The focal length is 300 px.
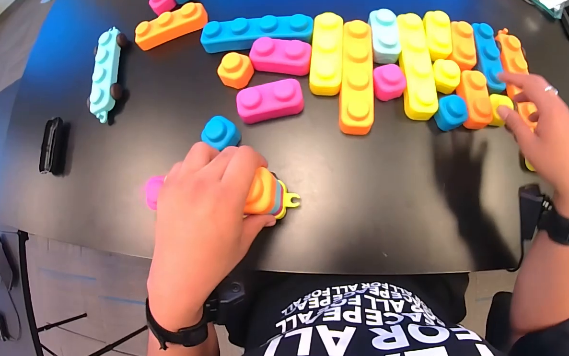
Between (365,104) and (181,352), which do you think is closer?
(181,352)

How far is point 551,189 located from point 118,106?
0.672m

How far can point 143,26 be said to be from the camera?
0.441 m

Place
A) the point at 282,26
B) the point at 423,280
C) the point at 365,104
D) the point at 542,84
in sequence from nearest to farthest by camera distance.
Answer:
the point at 542,84 < the point at 365,104 < the point at 282,26 < the point at 423,280

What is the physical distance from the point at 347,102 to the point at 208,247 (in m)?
0.253

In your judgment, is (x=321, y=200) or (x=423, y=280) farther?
(x=423, y=280)

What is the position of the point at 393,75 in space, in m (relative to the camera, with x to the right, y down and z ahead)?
(0.145, -0.145, 0.370)

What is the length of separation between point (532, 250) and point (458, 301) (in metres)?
0.272

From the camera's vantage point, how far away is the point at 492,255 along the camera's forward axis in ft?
1.203

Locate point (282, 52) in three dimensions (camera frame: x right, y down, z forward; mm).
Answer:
(-8, -178, 395)

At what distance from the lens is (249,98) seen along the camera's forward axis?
39.0cm

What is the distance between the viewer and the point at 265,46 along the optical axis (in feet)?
1.316

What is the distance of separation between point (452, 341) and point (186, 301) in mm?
243

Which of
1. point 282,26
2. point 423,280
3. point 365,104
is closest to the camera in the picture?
point 365,104

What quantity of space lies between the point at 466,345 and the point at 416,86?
32.8 cm

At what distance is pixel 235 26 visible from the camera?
16.35 inches

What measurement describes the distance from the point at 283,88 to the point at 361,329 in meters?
0.308

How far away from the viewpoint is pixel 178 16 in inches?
17.32

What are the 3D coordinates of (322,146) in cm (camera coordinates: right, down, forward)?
(5.2, -4.5, 40.7)

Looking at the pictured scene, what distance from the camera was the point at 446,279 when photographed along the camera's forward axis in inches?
18.58

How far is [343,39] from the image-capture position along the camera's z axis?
39.8cm

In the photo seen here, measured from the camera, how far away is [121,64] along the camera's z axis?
1.585 feet

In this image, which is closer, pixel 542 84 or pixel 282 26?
pixel 542 84
